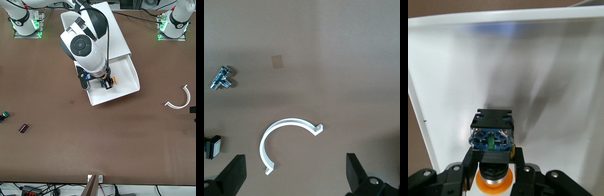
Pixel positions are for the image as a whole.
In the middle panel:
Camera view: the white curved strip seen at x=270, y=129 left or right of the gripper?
Left.
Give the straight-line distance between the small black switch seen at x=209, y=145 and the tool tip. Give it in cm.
About 33.7 centimetres.
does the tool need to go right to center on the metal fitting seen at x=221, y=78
Nope.
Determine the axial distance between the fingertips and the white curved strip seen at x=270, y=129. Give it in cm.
About 25.0 centimetres.
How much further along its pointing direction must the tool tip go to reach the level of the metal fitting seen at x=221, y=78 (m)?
About 0.220 metres.
